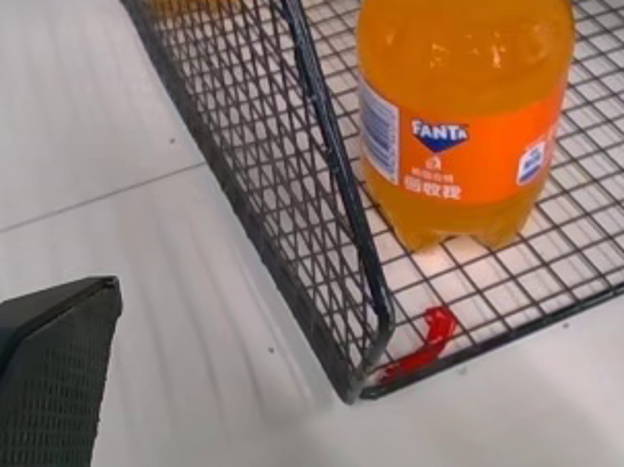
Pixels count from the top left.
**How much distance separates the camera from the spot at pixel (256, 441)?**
Approx. 23.6 cm

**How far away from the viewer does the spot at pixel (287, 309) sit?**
Approx. 26.5 cm

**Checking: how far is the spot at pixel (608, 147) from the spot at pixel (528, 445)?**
Approx. 13.1 cm

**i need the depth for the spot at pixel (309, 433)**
Approx. 23.6 cm

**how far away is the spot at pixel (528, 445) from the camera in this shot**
Approx. 23.0 cm

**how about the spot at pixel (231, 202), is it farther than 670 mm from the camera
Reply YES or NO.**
NO

